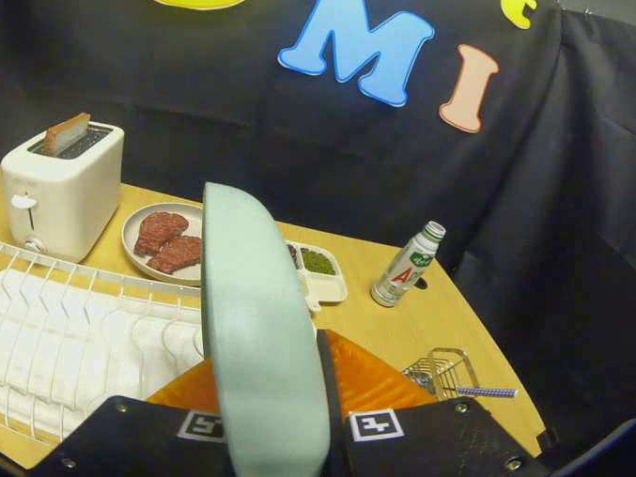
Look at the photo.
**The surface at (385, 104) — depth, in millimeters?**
715 millimeters

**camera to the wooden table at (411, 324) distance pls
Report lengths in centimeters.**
54.0 centimeters

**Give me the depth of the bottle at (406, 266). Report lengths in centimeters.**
51.6 centimeters

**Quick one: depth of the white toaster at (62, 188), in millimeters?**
254 millimeters

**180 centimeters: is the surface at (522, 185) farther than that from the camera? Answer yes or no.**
no

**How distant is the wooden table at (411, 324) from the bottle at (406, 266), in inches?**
5.3 inches

